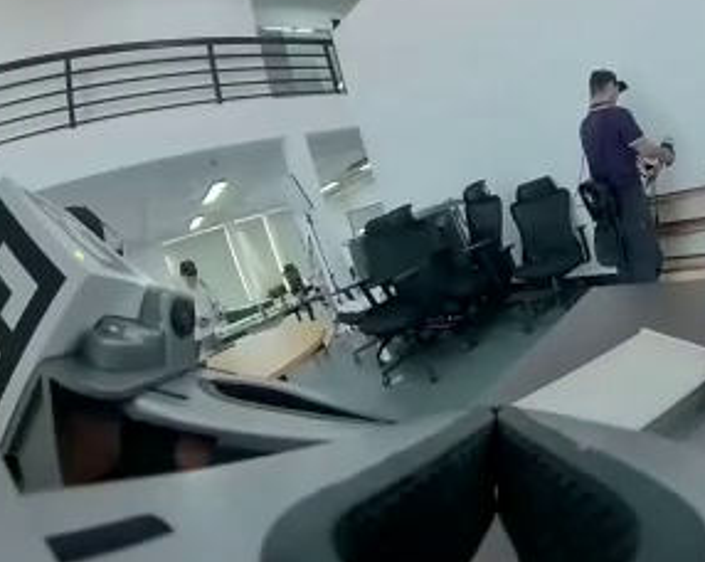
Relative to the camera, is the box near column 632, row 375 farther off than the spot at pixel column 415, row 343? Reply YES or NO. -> NO.
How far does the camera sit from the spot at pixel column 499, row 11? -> Approximately 2.40 meters.
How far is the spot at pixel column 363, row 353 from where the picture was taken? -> Approximately 3.58 meters.
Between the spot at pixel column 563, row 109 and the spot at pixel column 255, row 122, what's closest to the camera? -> The spot at pixel column 563, row 109.
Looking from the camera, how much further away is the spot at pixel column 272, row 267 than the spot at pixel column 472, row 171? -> Approximately 3.92 meters.
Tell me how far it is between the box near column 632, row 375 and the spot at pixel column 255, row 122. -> Approximately 4.37 meters.
